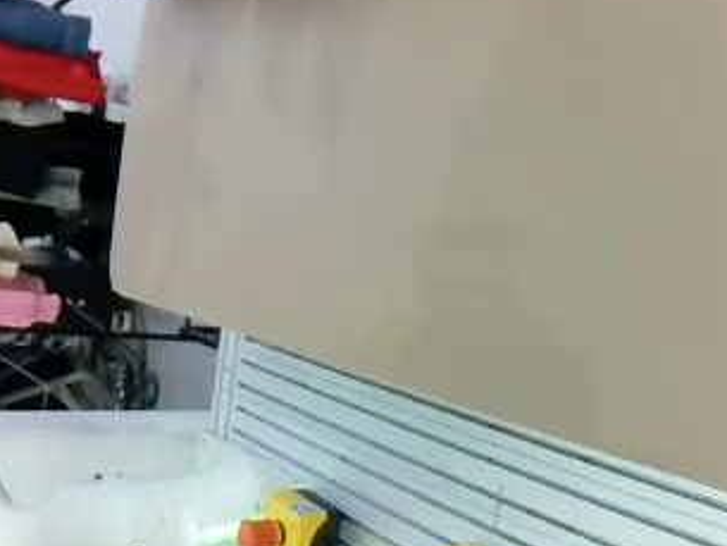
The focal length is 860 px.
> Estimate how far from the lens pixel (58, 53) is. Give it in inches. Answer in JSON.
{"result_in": 72.4}
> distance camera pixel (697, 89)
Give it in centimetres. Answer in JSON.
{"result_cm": 46.3}
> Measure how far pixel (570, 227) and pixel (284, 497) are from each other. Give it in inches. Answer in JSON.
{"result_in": 20.9}
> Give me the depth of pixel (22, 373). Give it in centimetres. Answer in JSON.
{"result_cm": 336.4}
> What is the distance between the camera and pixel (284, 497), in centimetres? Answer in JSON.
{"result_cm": 92.8}
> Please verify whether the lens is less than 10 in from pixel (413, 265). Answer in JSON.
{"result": false}
